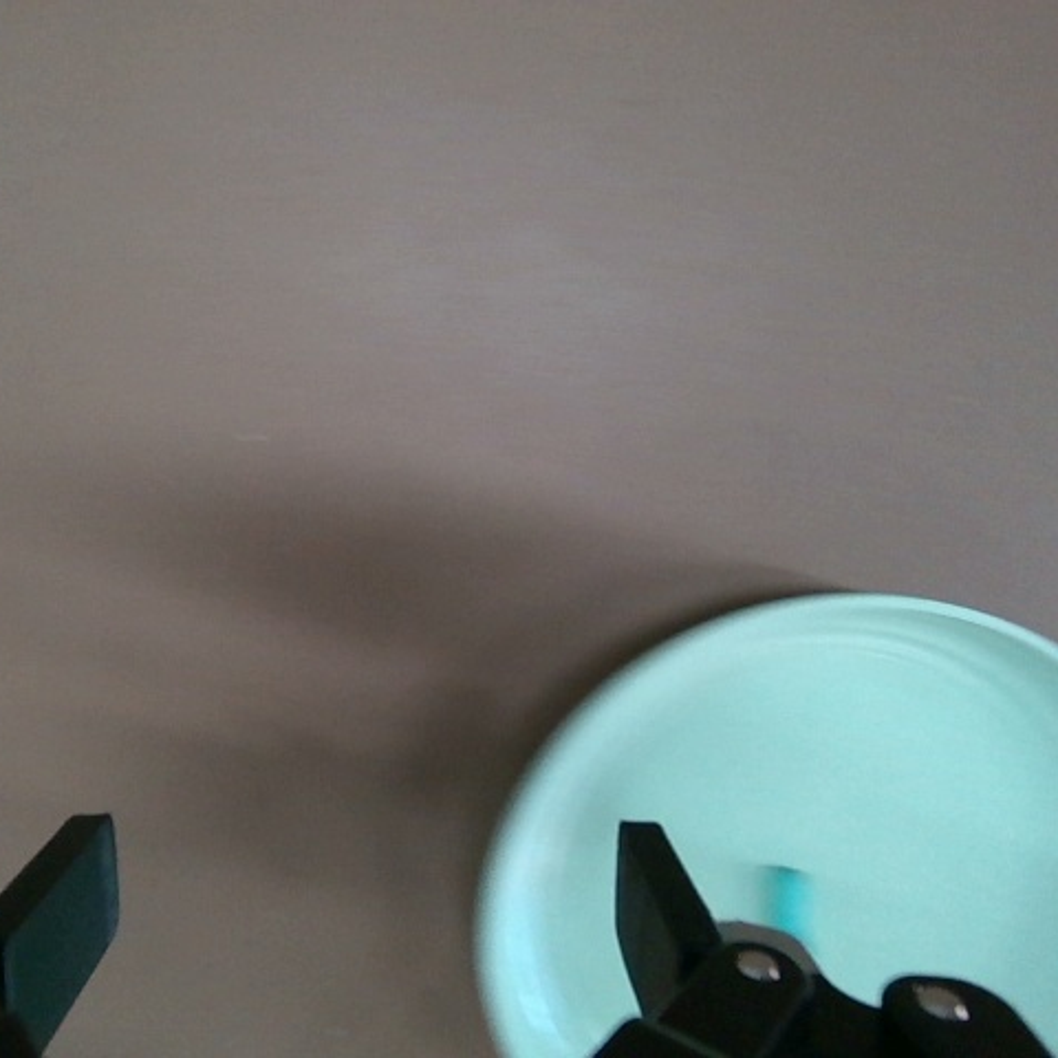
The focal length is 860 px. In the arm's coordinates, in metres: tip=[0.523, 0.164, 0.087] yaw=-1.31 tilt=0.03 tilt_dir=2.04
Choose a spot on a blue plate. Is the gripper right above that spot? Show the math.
Blue plate: pixel (889, 776)
Spot straight below the gripper: (400, 695)
Error right in the image ≈ 0.144 m
Error up in the image ≈ -0.025 m
Image right, in the arm's axes = (cos(yaw), sin(yaw)) = (cos(-1.31), sin(-1.31)) = (0.258, -0.966)
Image up, in the arm's axes = (-sin(yaw), cos(yaw)) = (0.966, 0.258)
Move = error right × image right + error up × image up = 0.144 × (0.258, -0.966) + (-0.025) × (0.966, 0.258) = (0.013, -0.146) m
Goal = tip + move = (0.523, 0.164) + (0.013, -0.146) = (0.536, 0.018) m
Length of the move = √(0.013² + (-0.146)²) = 0.147 m
Lined up (within 0.02 m)? 0.147 ≥ 0.02, so no
